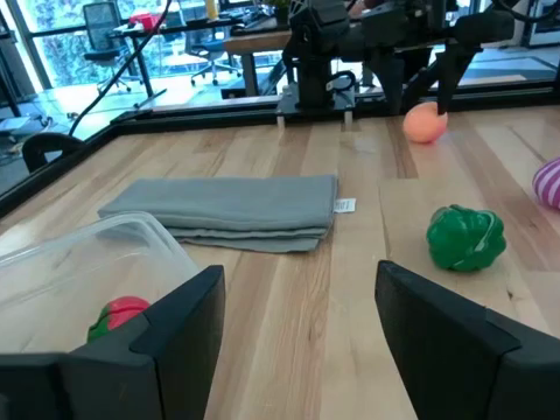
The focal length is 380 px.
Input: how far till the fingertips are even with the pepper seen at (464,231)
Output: about 149 mm
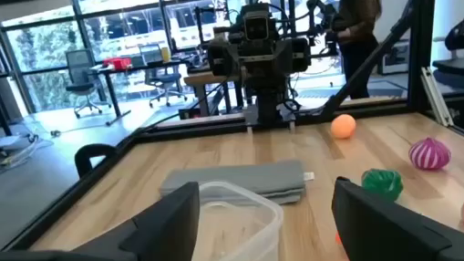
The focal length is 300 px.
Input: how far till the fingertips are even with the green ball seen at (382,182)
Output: about 255 mm
